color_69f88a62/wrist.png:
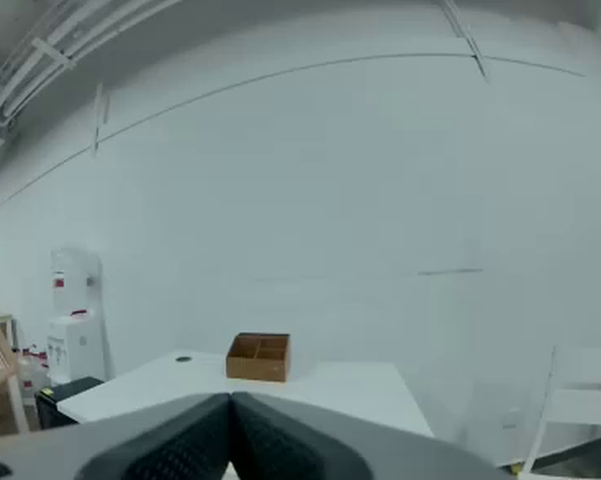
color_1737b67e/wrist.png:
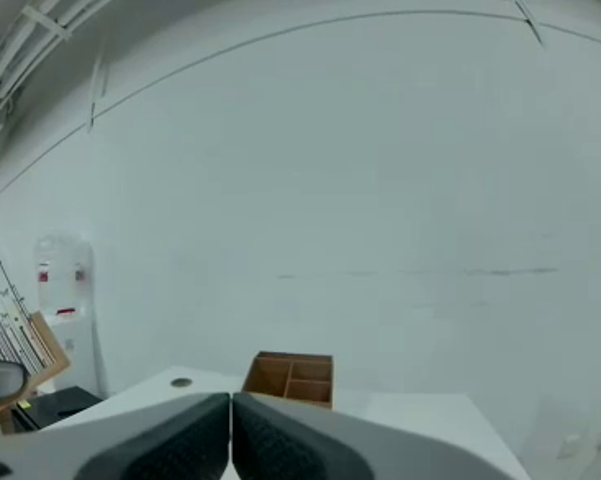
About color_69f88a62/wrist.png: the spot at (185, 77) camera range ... 1.39 m.
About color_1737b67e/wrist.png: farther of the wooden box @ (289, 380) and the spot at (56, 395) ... The spot at (56, 395).
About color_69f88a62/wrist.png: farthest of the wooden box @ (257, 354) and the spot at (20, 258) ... The spot at (20, 258).
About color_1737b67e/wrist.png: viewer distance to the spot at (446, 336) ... 0.78 m.
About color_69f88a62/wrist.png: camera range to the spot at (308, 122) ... 1.23 m.
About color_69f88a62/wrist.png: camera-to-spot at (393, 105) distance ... 1.18 m.
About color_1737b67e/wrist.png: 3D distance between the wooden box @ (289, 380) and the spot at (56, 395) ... 1.23 m.
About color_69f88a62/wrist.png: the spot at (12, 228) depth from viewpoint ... 1.57 m.
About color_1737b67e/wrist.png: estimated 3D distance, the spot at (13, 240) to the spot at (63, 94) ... 1.49 m.
